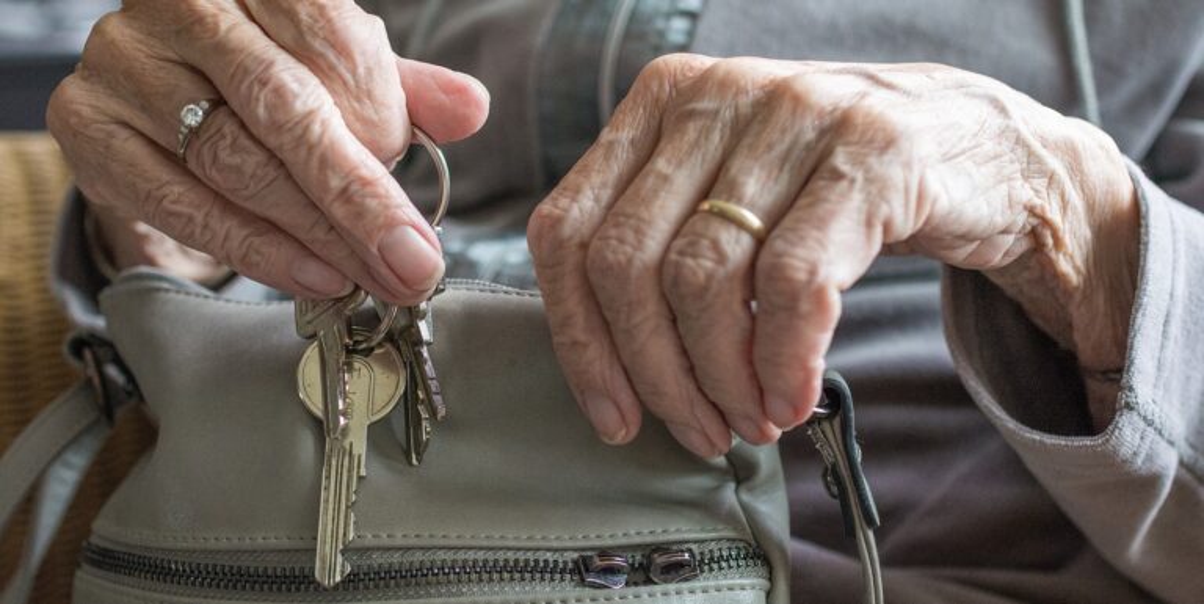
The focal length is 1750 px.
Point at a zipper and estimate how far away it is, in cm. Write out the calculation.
Position in the image: (428, 568)
Endpoints: (80, 563), (767, 568)
Apparent size = √((767 - 80)² + (568 - 563)²) = 687 px
Real size ≈ 17.5 cm
Distance = focal length × real size / apparent size = 1750 × 17.5 / 687 = 44.6 cm
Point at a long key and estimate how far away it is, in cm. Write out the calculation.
Position in the image: (348, 443)
Endpoints: (323, 584), (361, 333)
Apparent size = √((361 - 323)² + (584 - 333)²) = 254 px
Real size ≈ 6.7 cm
Distance = focal length × real size / apparent size = 1750 × 6.7 / 254 = 46.2 cm
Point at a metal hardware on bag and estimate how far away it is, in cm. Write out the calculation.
Position in the image: (105, 374)
Endpoints: (82, 334), (123, 405)
Apparent size = √((123 - 82)² + (405 - 334)²) = 82 px
Real size ≈ 2.5 cm
Distance = focal length × real size / apparent size = 1750 × 2.5 / 82 = 53.4 cm
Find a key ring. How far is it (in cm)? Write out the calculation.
Position in the image: (436, 223)
Endpoints: (372, 349), (442, 149)
Apparent size = √((442 - 372)² + (349 - 149)²) = 212 px
Real size ≈ 5.5 cm
Distance = focal length × real size / apparent size = 1750 × 5.5 / 212 = 45.4 cm
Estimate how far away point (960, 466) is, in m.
0.538
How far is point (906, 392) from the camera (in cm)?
54.7
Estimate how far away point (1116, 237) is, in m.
0.483
